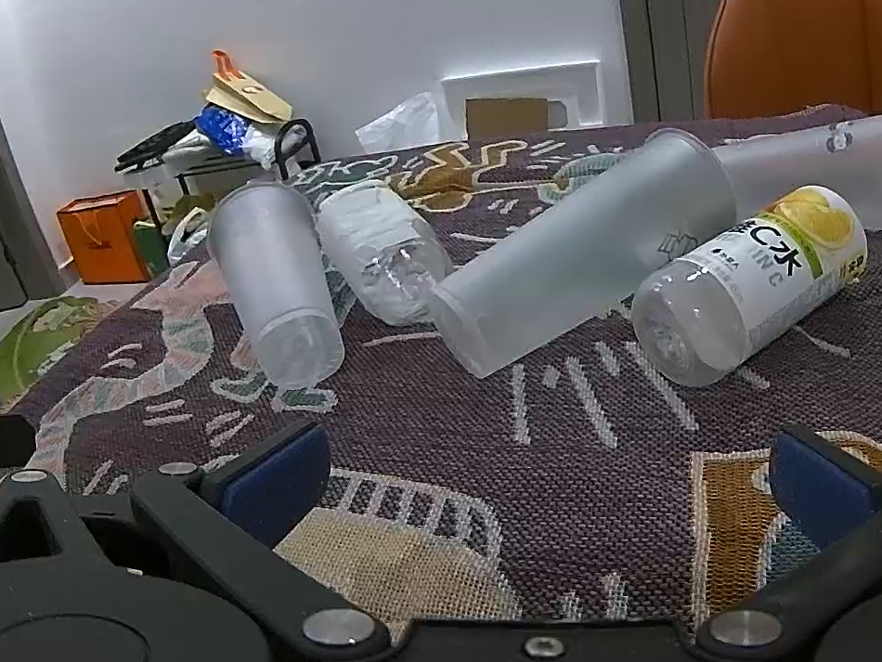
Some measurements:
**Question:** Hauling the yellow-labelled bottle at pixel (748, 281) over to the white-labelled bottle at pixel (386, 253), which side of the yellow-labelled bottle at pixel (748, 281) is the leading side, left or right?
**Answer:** left

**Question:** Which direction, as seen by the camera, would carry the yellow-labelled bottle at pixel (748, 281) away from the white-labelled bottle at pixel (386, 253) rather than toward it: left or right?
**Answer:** right

